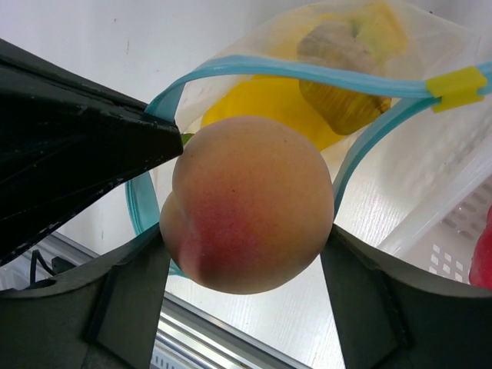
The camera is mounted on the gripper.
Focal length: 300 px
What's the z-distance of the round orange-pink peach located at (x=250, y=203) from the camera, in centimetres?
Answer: 10.5 cm
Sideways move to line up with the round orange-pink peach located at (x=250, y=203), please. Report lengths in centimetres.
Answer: 0.2 cm to the right
